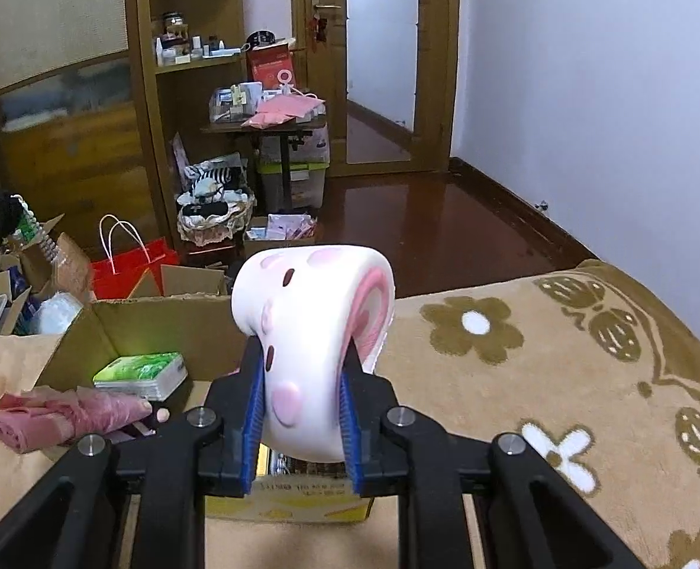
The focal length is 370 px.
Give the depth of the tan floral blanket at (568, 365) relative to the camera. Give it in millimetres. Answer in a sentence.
From the lens, the tan floral blanket at (568, 365) is about 342 millimetres away.
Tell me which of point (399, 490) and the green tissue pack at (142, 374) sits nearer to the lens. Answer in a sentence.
Looking at point (399, 490) and the green tissue pack at (142, 374), the camera sits closer to point (399, 490).
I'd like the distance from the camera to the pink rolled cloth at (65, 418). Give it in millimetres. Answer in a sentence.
The pink rolled cloth at (65, 418) sits 162 millimetres from the camera.
